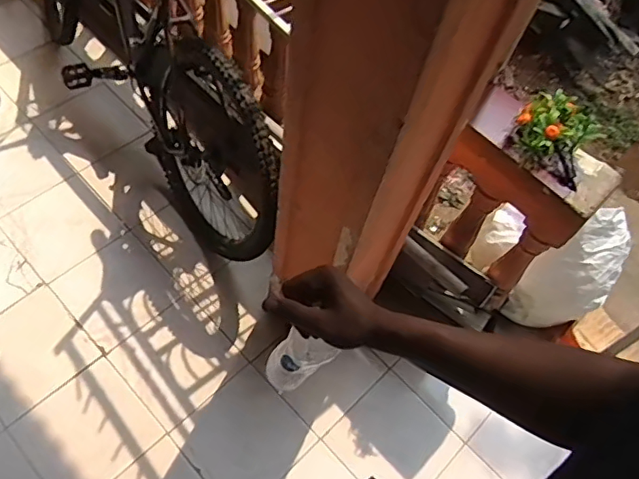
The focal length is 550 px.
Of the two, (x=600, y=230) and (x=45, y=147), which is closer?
(x=600, y=230)

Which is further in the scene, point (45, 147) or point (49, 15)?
point (49, 15)

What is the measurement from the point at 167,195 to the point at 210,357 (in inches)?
26.57

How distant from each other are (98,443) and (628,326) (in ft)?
6.529

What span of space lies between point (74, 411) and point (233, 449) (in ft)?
1.579

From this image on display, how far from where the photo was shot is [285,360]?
705mm

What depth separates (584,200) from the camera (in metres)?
1.244

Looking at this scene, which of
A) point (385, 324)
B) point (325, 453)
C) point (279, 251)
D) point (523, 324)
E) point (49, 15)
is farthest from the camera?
point (49, 15)

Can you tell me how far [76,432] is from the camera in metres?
1.581

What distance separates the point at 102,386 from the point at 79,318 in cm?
24.6

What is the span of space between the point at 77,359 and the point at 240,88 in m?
0.973

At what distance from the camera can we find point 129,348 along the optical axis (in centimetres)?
171.9

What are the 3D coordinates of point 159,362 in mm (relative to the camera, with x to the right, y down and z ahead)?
(-502, 387, 1712)

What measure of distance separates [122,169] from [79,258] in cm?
38.0

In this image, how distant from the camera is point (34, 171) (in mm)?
2016

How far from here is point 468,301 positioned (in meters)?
1.650

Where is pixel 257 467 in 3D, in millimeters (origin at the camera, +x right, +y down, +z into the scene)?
(-181, 668, 1604)

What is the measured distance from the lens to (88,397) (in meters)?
1.628

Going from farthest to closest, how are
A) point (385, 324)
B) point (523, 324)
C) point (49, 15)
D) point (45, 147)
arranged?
point (49, 15) > point (45, 147) > point (523, 324) > point (385, 324)

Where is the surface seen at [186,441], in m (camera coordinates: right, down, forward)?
(-0.390, 0.592, 1.603)

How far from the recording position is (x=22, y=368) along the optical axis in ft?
5.413

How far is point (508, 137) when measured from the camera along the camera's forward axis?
1315mm

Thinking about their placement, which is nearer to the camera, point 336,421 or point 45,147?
point 336,421
